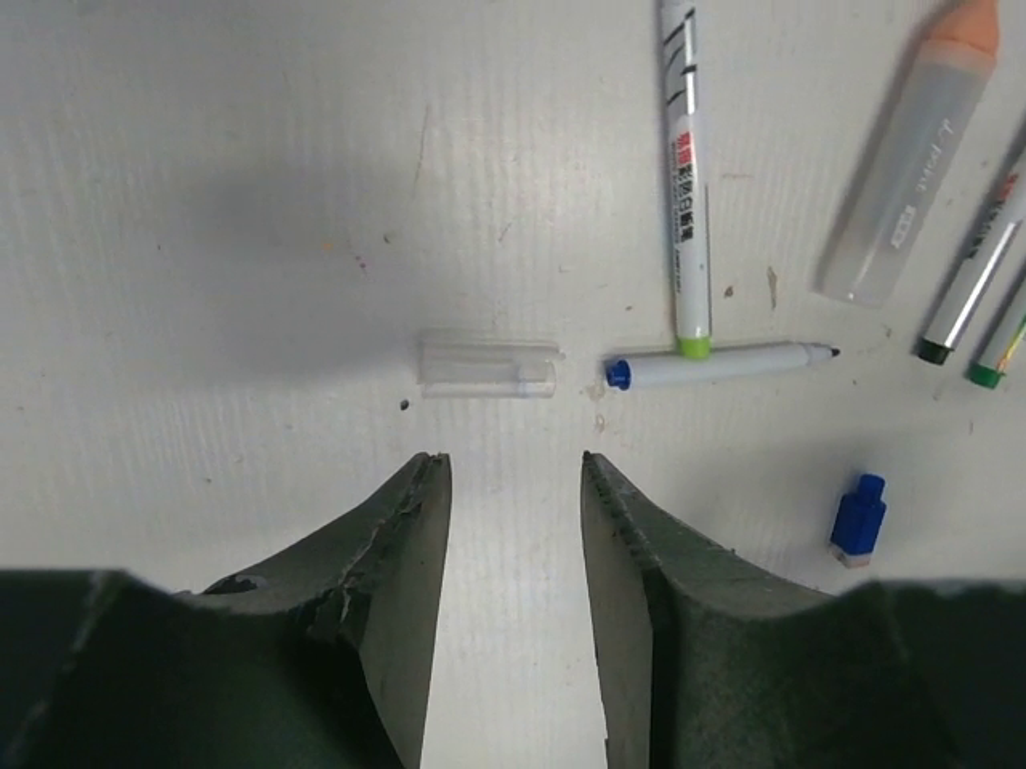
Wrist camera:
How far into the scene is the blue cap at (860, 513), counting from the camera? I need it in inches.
About 9.9 in.
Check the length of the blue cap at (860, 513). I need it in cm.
About 3.5 cm.
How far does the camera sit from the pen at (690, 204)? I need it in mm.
About 179 mm.
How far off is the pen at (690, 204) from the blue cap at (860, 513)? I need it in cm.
About 15.3 cm.
